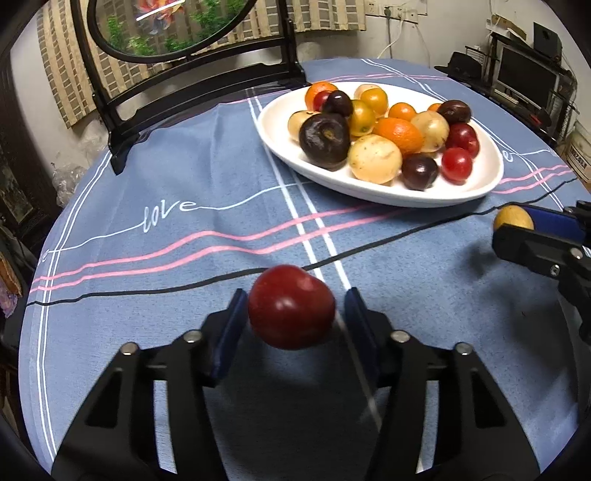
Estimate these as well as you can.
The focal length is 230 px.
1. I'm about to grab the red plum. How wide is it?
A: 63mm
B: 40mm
B
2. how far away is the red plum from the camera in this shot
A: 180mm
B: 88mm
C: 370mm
B
